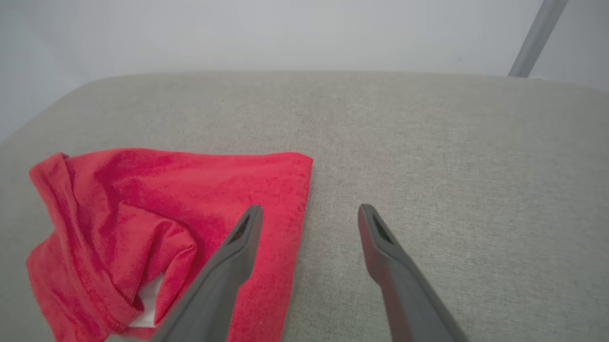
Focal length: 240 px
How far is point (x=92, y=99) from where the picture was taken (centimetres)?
45.6 centimetres

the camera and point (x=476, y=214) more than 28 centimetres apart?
No

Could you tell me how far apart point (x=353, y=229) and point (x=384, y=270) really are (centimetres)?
12.4 centimetres

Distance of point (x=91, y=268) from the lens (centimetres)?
15.1 centimetres

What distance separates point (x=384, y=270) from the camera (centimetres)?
7.7 centimetres

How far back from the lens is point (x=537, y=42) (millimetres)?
445 millimetres

